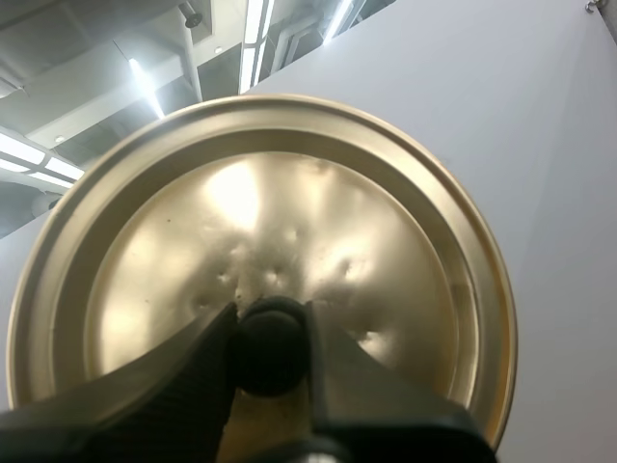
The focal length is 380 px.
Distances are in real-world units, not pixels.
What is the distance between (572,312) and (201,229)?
60.7 centimetres

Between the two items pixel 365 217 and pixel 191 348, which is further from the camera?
pixel 365 217

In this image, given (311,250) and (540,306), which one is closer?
(311,250)

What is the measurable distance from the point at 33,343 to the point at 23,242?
36.9 cm

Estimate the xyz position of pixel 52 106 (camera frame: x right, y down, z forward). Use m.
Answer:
(-1.623, -0.765, 2.290)

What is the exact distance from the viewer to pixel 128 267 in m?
0.147

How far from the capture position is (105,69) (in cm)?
224.1

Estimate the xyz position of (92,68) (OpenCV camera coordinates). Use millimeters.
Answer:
(-1300, -940, 2159)

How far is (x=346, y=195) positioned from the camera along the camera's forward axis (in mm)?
158

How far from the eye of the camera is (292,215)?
154 millimetres

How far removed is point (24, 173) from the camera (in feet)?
8.248

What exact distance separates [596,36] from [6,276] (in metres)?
0.863

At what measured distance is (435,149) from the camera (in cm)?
50.6

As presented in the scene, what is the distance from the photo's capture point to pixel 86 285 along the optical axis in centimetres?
14.4

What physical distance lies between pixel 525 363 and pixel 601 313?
0.152 metres

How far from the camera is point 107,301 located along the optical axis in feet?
0.478

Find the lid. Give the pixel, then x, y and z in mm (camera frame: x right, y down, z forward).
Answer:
(261,213), at (-22, -7, 153)

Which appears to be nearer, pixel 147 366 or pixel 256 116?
pixel 147 366
